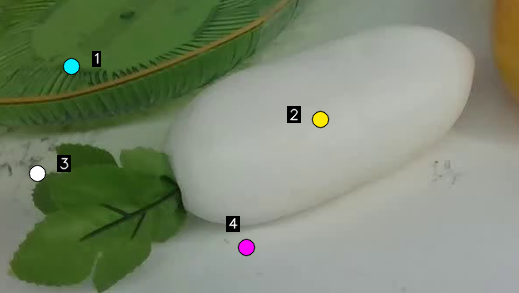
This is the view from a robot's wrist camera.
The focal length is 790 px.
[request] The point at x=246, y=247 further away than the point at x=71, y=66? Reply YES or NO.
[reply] NO
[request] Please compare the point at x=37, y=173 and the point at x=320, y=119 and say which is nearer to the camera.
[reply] point at x=320, y=119
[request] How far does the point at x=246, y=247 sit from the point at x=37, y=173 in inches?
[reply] 4.6
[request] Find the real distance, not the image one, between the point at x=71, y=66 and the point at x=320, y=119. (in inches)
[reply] 7.5
